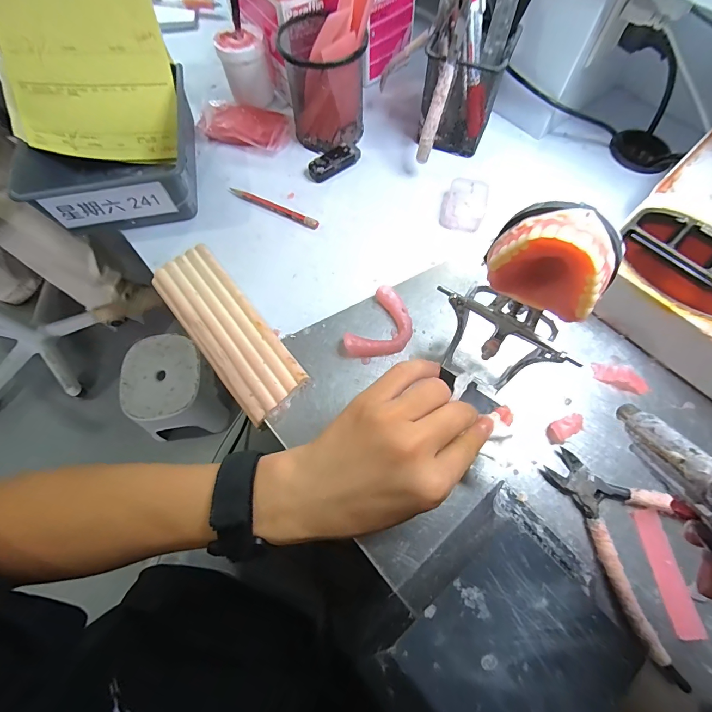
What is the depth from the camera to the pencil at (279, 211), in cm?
38.9
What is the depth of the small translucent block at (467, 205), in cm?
38.0
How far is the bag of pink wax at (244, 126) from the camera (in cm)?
42.9
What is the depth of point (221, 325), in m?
0.330
